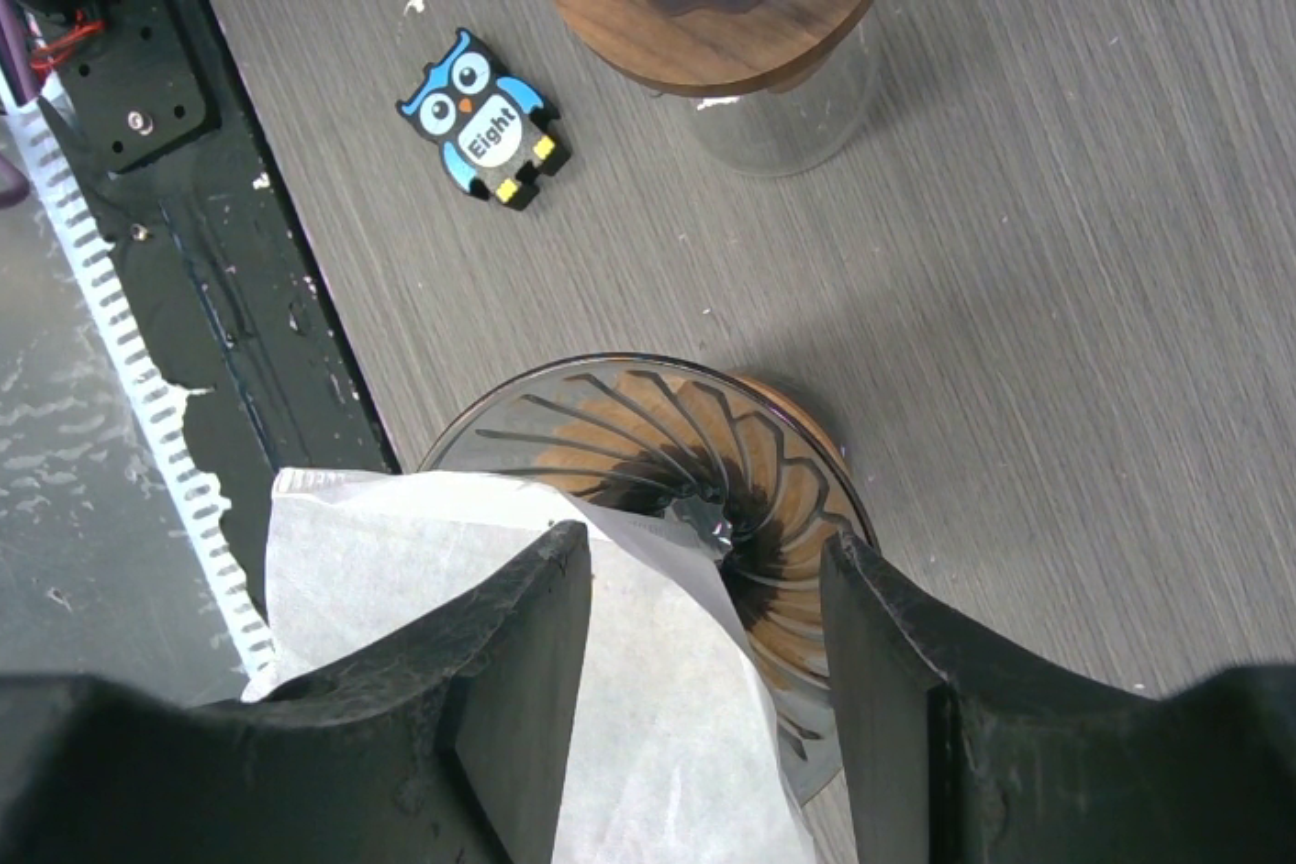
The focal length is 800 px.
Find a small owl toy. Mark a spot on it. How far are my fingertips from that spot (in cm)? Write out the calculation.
Where the fingertips would meet: pixel (703, 546), depth ≈ 14.9 cm
Small owl toy: pixel (478, 110), depth ≈ 34.6 cm
Ahead = object depth - fingertip depth = 34.6 - 14.9 = 19.7 cm
Right of the fingertips ≈ -10.3 cm
Down from the fingertips ≈ -16.7 cm
Total distance = √(ahead² + right² + down²) = √(19.7² + (-10.3)² + (-16.7)²) = 27.8 cm
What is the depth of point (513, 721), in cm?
9.3
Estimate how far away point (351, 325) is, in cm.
39.0
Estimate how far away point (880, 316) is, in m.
0.34
